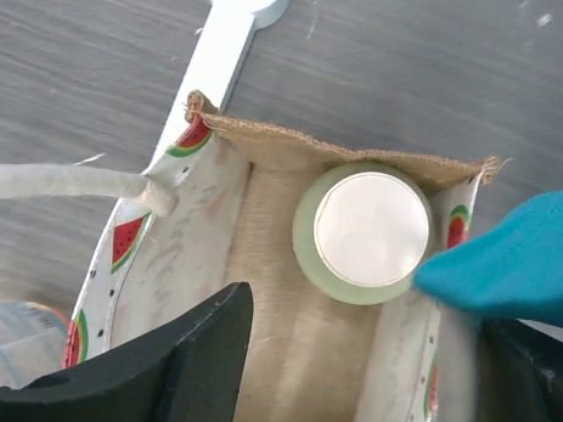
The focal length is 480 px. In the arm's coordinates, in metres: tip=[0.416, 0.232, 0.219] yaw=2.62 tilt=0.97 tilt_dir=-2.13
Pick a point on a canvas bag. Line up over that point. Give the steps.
Canvas bag: pixel (338, 399)
Going straight down, the gripper lands at: (340, 291)
Error right in the picture ≈ 0.003 m
Error up in the picture ≈ -0.079 m
Picture right, in the arm's axes = (cos(yaw), sin(yaw)) = (cos(2.62), sin(2.62)) = (-0.867, 0.498)
Picture up, in the arm's axes = (-sin(yaw), cos(yaw)) = (-0.498, -0.867)
Move = error right × picture right + error up × picture up = 0.003 × (-0.867, 0.498) + (-0.079) × (-0.498, -0.867) = (0.037, 0.070) m
Target = tip + move = (0.416, 0.232) + (0.037, 0.070) = (0.453, 0.302) m
Length of the move = √(0.037² + 0.070²) = 0.079 m
Lined up already (within 0.02 m)? 0.079 ≥ 0.02, so no
